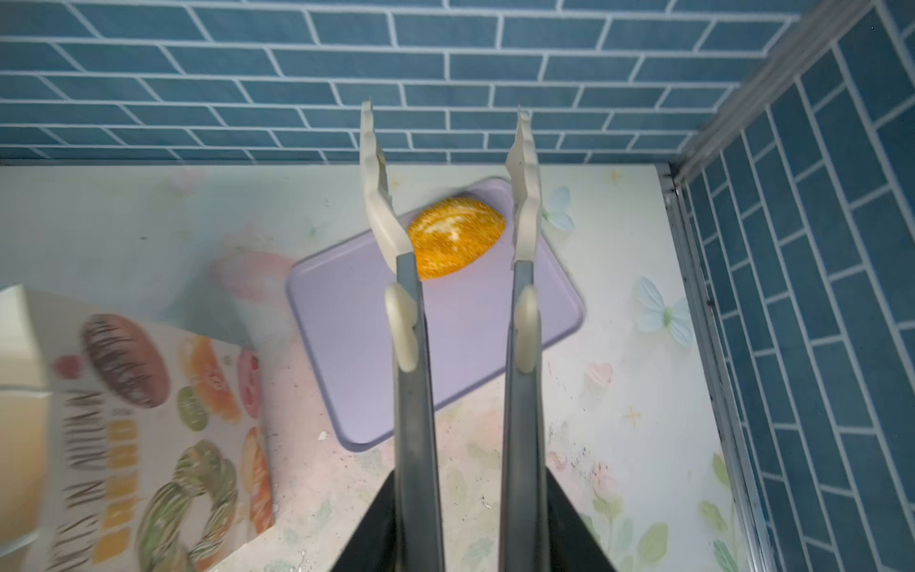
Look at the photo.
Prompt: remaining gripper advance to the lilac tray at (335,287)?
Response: roughly 38.3 cm

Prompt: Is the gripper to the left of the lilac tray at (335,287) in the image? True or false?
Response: false

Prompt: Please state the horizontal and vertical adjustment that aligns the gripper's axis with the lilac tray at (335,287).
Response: 19.2 cm left, 11.7 cm down

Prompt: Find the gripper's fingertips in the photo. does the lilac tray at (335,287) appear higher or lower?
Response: higher

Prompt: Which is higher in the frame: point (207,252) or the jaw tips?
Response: point (207,252)

